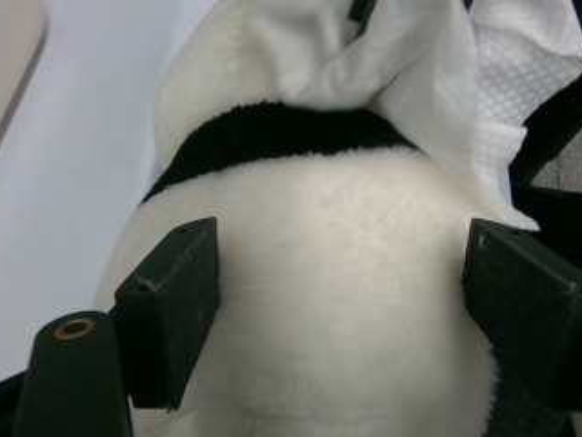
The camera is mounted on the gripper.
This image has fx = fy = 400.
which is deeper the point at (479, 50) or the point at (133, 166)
The point at (133, 166), I'd say.

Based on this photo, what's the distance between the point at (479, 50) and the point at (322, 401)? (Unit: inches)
They're about 4.6 inches apart.

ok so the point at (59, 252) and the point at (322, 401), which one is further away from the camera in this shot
The point at (59, 252) is further.

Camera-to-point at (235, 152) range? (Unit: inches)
I'd estimate 5.2 inches.

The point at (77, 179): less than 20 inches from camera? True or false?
True.

